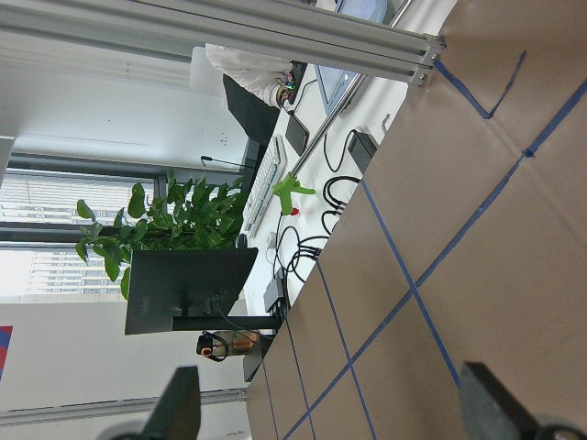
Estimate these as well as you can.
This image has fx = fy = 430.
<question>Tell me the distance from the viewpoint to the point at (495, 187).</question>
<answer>496 millimeters</answer>
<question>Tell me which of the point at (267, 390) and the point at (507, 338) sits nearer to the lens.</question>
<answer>the point at (507, 338)</answer>
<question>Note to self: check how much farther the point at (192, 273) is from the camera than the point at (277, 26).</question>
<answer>630 millimeters</answer>
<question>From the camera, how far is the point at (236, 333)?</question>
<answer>1421 millimeters</answer>
